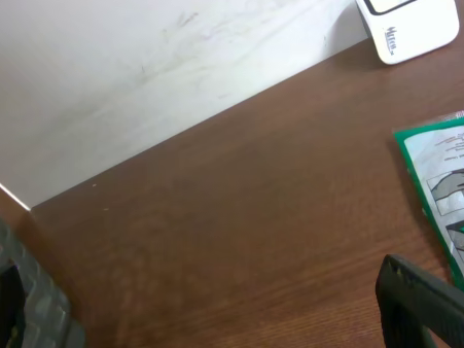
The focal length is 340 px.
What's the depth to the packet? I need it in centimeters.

26.3

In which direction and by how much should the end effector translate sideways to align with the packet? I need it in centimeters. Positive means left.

-21.5

